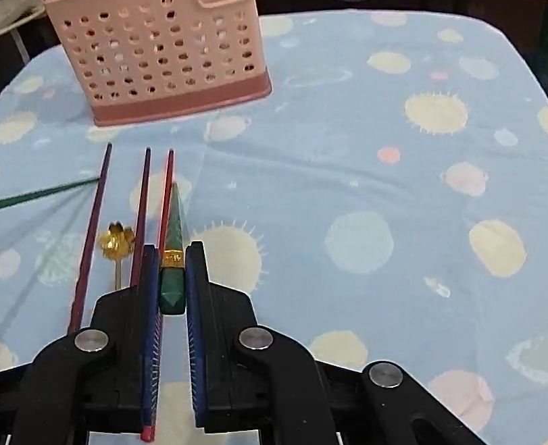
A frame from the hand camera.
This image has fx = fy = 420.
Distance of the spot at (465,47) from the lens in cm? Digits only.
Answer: 43.2
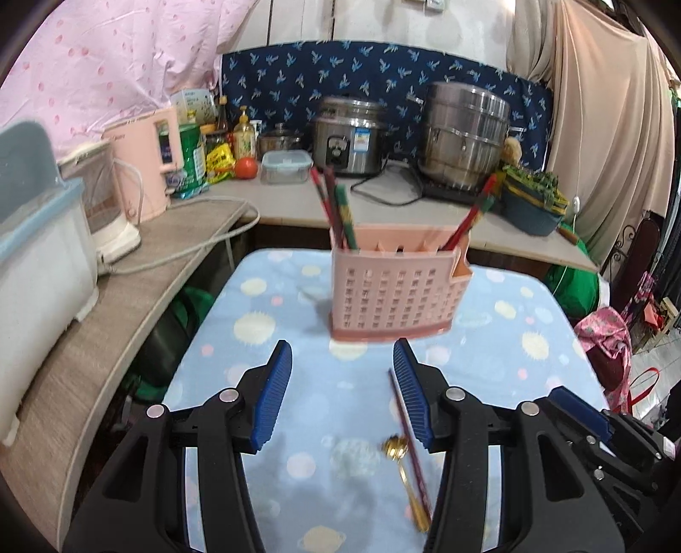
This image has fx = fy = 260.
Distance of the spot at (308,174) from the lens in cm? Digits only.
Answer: 75.3
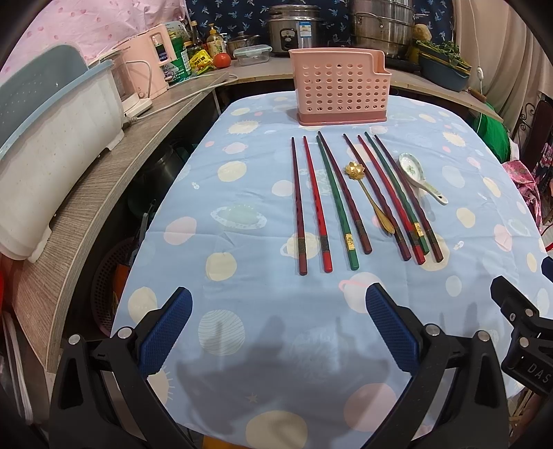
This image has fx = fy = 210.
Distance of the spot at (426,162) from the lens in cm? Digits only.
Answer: 27.3
